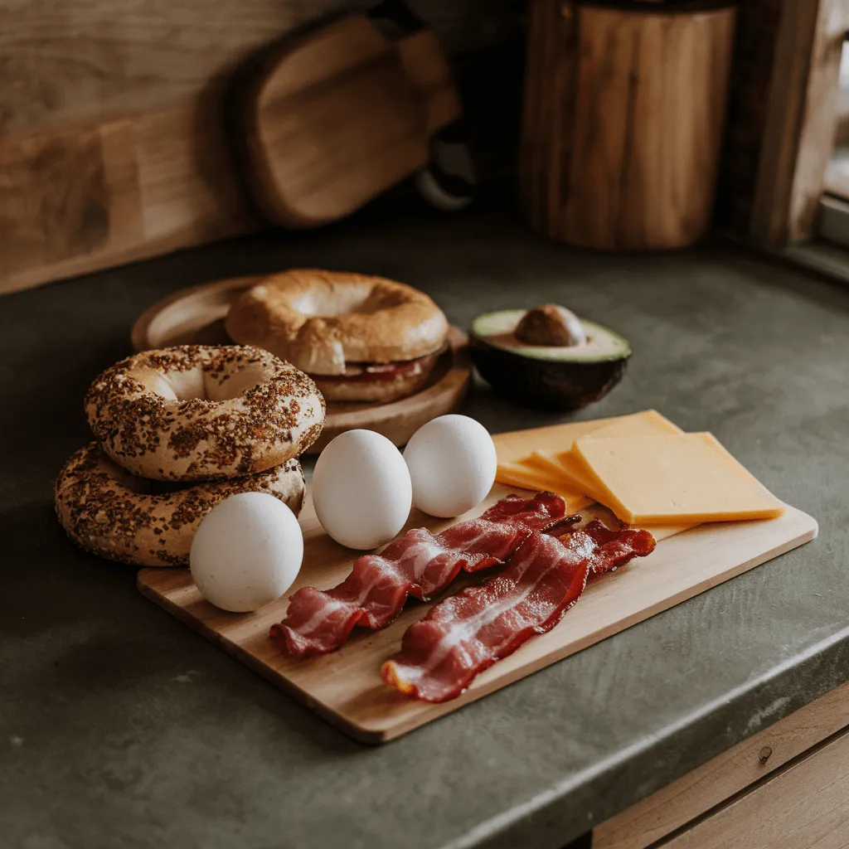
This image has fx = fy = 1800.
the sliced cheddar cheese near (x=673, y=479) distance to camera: 34.1 inches
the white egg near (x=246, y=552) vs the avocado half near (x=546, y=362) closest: the white egg
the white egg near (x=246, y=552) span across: 1.8 inches
